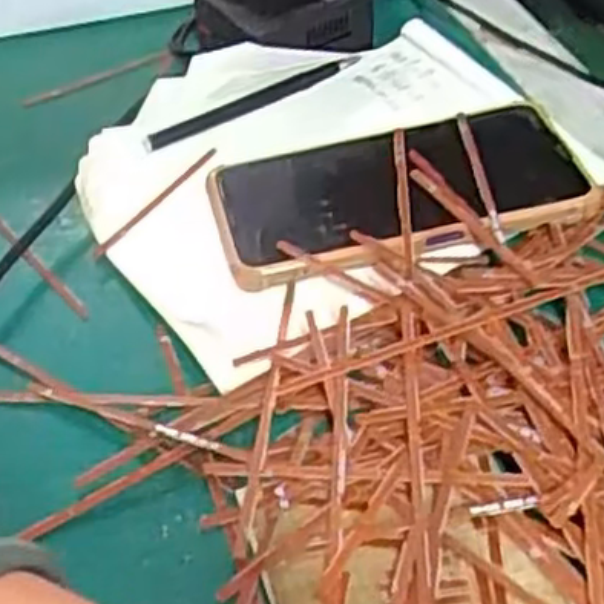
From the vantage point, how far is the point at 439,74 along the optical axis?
0.53m

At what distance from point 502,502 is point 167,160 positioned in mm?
236

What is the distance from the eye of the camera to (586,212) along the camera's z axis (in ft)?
1.46

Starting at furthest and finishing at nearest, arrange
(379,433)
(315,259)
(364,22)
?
1. (364,22)
2. (315,259)
3. (379,433)

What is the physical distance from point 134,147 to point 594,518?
0.887ft

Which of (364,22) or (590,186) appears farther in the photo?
(364,22)

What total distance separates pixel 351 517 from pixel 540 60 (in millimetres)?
313

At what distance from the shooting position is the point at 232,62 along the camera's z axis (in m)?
0.51

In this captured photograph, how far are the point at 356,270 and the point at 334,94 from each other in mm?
140

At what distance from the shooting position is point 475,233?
437 mm

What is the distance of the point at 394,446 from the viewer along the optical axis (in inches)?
14.27

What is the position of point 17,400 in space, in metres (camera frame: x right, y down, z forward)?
(-0.115, 0.040, 0.403)

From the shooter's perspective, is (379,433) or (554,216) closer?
(379,433)

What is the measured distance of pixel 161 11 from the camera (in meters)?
0.61

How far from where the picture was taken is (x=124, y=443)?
0.39 metres

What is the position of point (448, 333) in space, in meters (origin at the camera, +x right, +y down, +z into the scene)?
(0.055, 0.011, 0.388)

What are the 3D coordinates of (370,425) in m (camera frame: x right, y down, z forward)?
(0.024, 0.044, 0.368)

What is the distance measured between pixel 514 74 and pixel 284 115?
5.18 inches

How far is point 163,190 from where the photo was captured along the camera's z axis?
481 mm

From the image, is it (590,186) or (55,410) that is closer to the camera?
(55,410)

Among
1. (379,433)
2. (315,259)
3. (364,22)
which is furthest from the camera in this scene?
(364,22)

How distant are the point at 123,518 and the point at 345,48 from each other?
0.952 ft

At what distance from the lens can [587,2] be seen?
1.942ft
